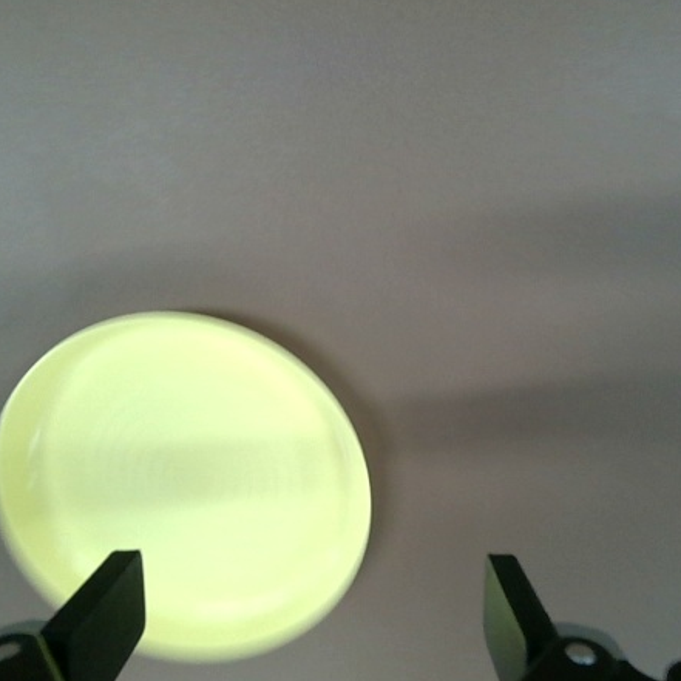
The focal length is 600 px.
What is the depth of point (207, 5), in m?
0.245
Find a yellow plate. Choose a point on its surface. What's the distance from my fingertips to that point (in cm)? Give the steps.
Where the fingertips would meet: at (321, 570), depth ≈ 16.4 cm
Yellow plate: at (173, 436), depth ≈ 29.2 cm
Forward = object depth - fingertip depth = 29.2 - 16.4 = 12.8 cm
Right of the fingertips ≈ -8.1 cm
Down from the fingertips ≈ -1.9 cm
Straight-line distance = √(forward² + right² + down²) = √(12.8² + (-8.1)² + (-1.9)²) = 15.3 cm
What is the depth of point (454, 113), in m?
0.253
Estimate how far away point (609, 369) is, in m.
0.280
